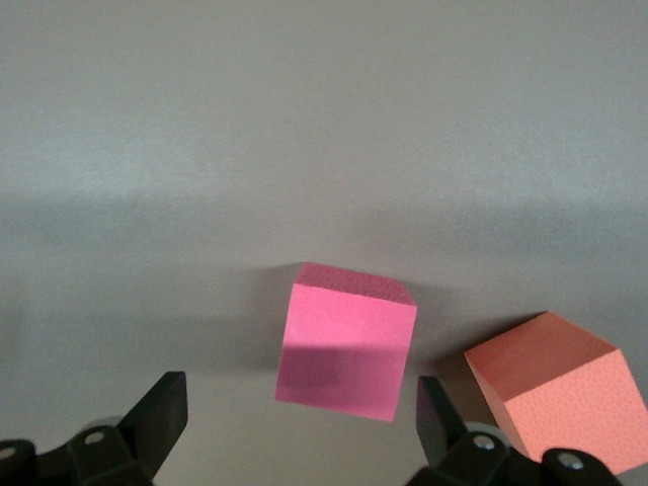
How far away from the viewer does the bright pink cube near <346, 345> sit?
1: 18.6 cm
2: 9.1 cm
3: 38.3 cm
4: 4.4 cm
1
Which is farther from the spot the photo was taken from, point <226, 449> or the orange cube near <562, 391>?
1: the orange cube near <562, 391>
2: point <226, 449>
2
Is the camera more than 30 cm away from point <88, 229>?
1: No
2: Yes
1
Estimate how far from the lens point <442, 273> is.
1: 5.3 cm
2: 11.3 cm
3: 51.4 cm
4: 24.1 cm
4
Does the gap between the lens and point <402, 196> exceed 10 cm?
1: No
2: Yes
2
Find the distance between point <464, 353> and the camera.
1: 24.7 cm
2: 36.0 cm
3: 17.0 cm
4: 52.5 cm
1
